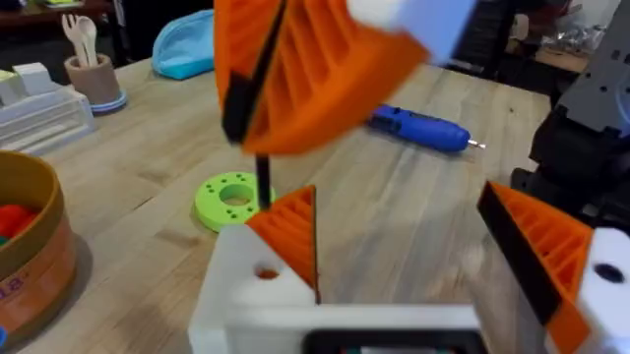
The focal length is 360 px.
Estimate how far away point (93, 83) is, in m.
0.507
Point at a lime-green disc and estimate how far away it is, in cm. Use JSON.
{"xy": [230, 186], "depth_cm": 41.0}
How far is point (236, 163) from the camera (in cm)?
47.5
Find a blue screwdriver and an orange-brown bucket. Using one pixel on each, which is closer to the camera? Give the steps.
Blue screwdriver: at (436, 133), depth ≈ 53.4 cm
Orange-brown bucket: at (37, 252), depth ≈ 24.1 cm
Compare the depths: 24.1 < 53.4
Closer to the camera: orange-brown bucket
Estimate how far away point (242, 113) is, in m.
0.143
